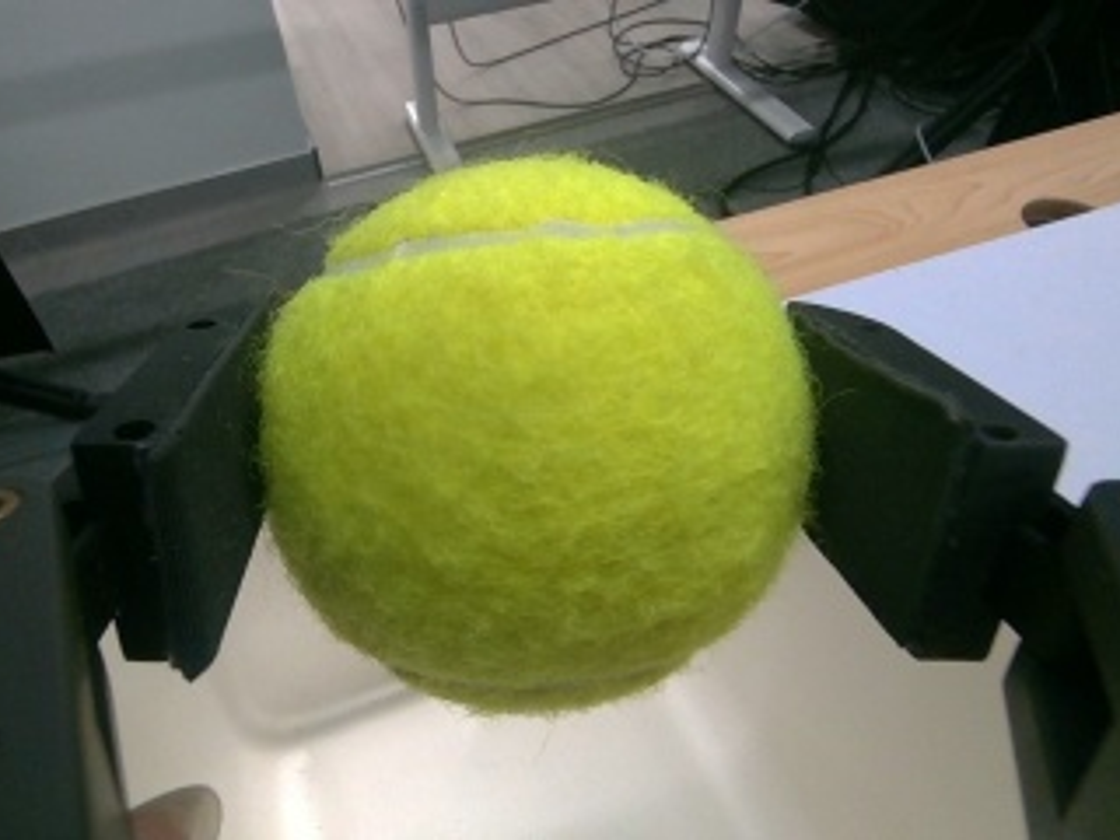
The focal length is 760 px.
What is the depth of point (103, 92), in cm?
149.3
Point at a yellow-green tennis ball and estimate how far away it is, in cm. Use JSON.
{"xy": [533, 439], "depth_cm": 7.8}
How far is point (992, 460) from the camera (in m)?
0.076
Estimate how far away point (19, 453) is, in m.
1.275
